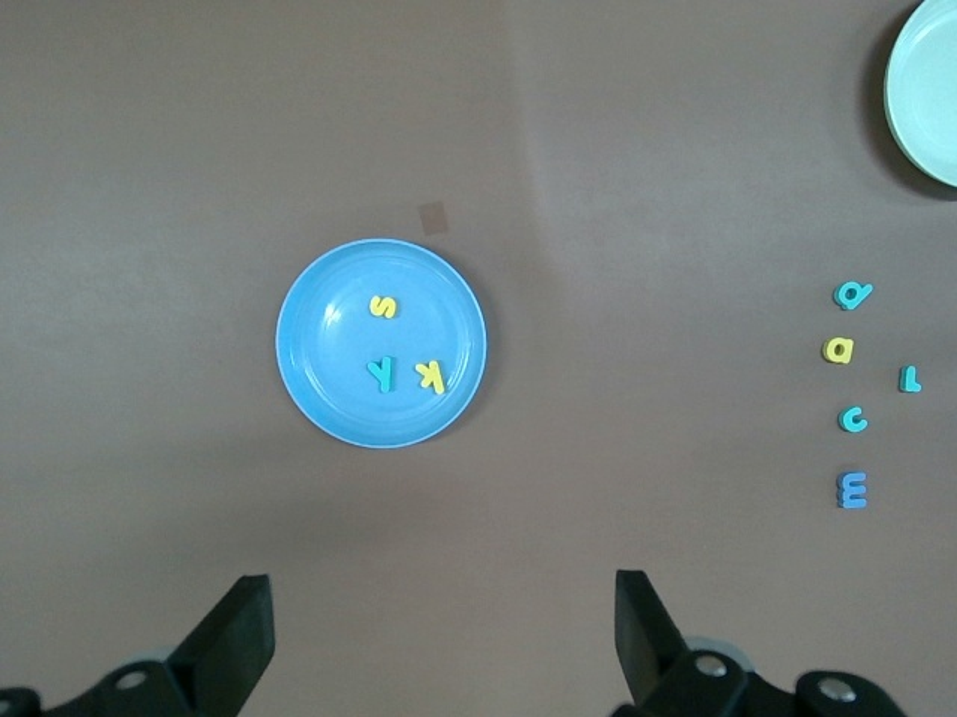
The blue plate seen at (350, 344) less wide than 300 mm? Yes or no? Yes.
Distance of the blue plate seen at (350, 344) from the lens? It's 56.4 cm away.
